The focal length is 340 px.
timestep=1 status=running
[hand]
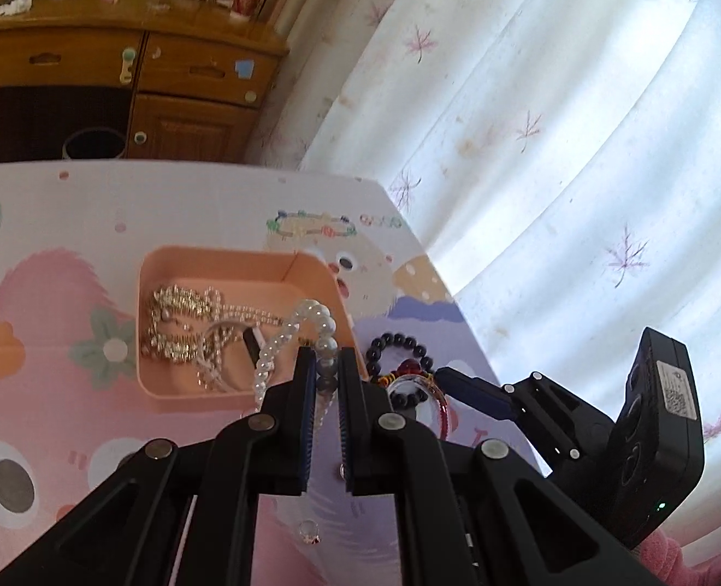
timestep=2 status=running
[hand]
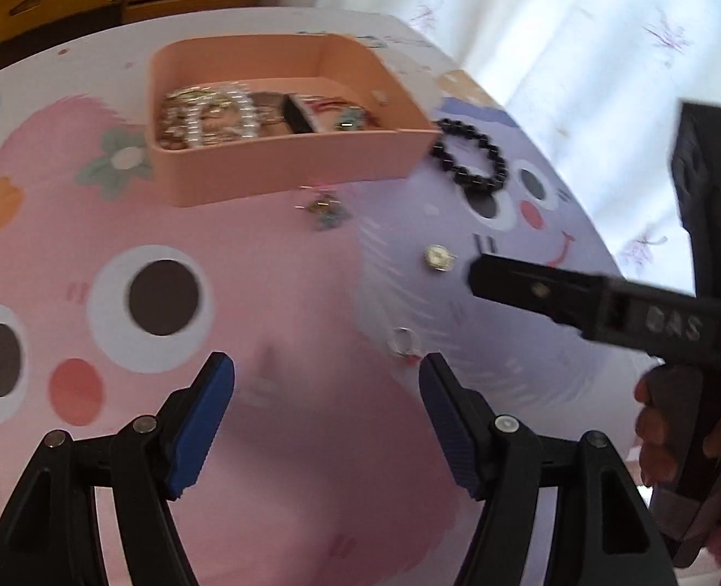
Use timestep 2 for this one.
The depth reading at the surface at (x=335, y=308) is 184 millimeters.
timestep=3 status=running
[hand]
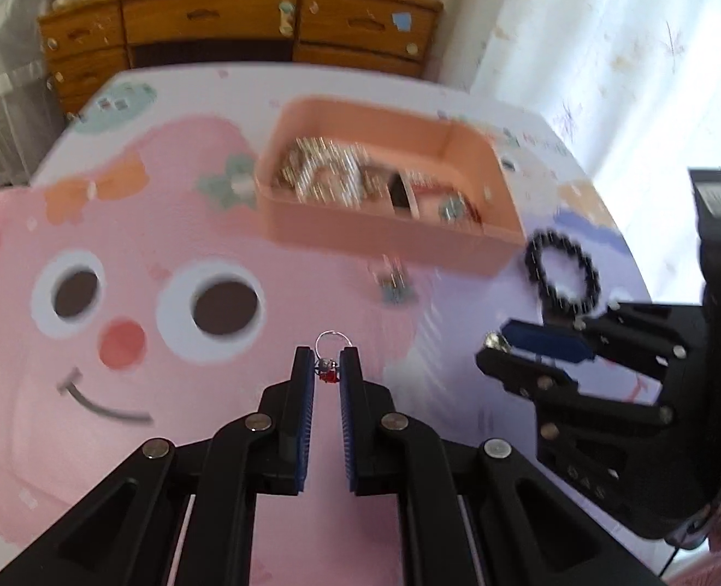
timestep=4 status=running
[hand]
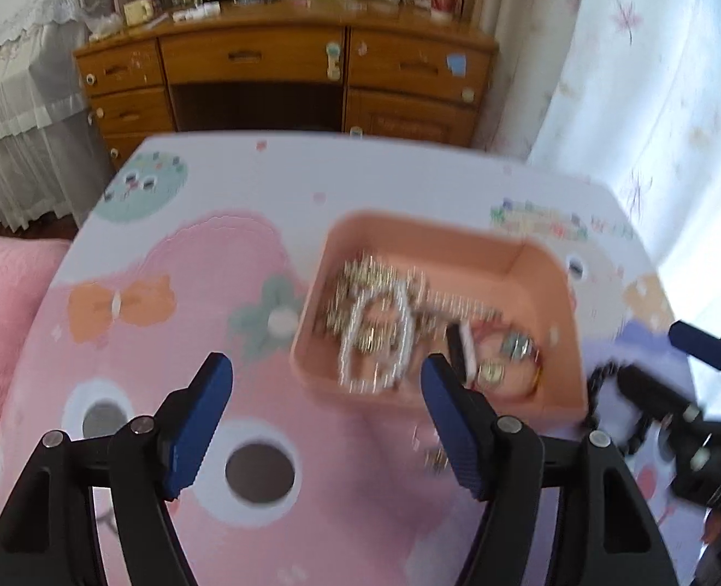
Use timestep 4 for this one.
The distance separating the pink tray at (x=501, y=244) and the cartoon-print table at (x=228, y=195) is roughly 249 millimeters.
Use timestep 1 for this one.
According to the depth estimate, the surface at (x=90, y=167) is 278 millimeters from the camera.
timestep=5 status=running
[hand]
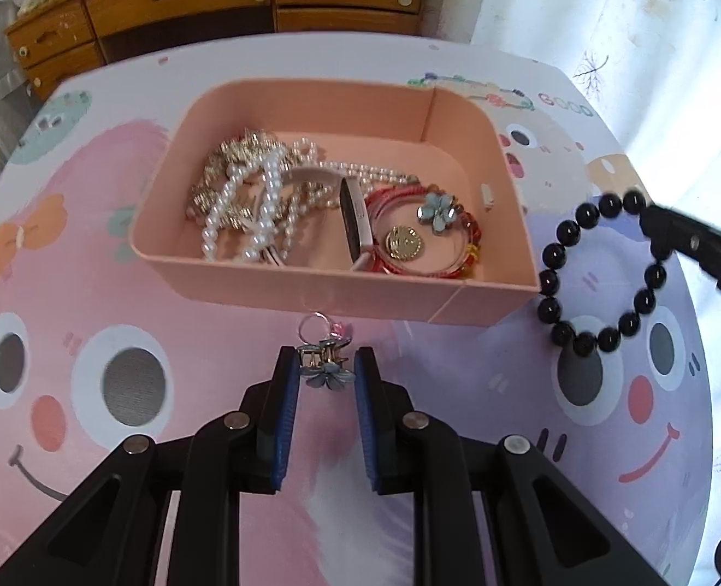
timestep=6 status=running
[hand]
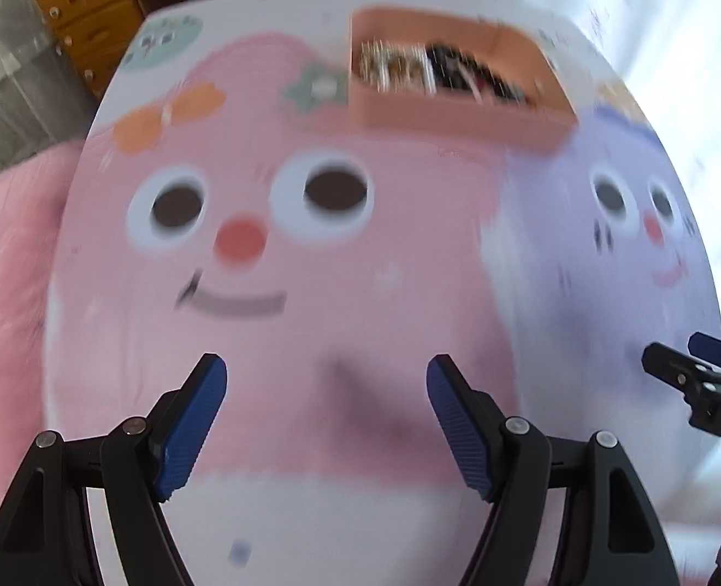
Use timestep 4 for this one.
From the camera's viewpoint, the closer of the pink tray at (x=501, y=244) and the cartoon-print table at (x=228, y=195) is the pink tray.
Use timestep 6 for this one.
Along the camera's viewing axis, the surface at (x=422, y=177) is 223 millimeters out.
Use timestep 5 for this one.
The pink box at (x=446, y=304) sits 144 millimeters from the camera.
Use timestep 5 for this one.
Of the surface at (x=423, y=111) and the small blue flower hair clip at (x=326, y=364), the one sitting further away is the surface at (x=423, y=111).
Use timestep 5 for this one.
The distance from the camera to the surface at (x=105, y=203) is 177 millimeters.
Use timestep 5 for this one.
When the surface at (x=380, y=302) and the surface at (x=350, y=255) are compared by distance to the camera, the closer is the surface at (x=380, y=302).
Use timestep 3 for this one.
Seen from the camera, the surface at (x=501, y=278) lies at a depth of 248 millimeters.
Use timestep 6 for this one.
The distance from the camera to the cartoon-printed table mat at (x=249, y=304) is 193 millimeters.
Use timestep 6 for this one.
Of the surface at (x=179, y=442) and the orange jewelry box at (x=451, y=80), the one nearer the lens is the surface at (x=179, y=442).
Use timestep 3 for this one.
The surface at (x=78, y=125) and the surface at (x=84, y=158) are 83 millimeters apart.
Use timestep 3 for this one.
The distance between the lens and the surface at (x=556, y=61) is 385 millimeters.
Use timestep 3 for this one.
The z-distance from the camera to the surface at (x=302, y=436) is 74 millimeters.
